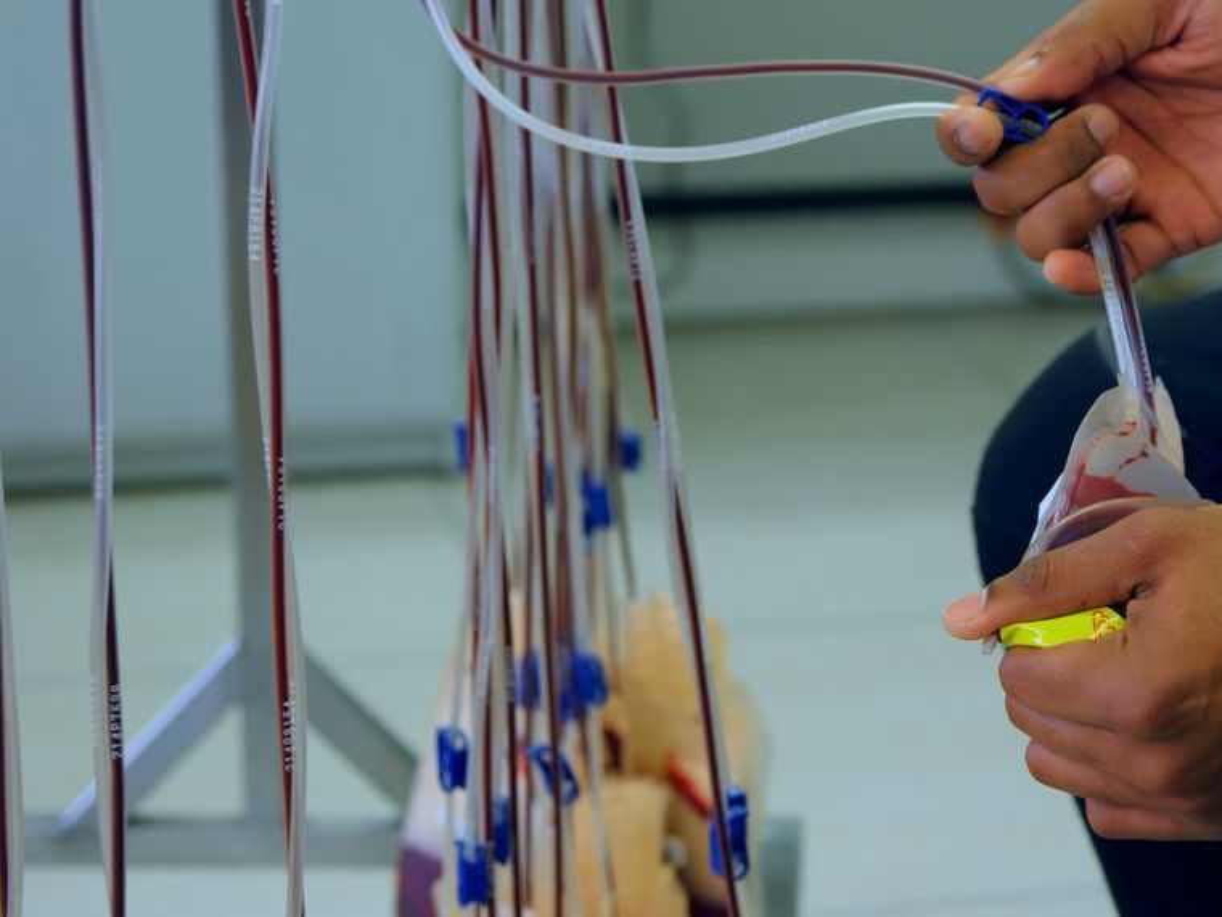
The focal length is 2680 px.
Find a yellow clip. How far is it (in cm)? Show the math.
Position in the image: (1063, 629)
Edge pixels: (1000, 637), (1126, 620)
Size in pixels = √((1126 - 1000)² + (637 - 620)²) = 127 px
True size ≈ 3.7 cm
Distance = focal length · true size / size in pixels = 2680 · 3.7 / 127 = 78.1 cm
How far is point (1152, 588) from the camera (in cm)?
78.7
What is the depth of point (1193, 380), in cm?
102.2
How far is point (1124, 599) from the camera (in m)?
0.79
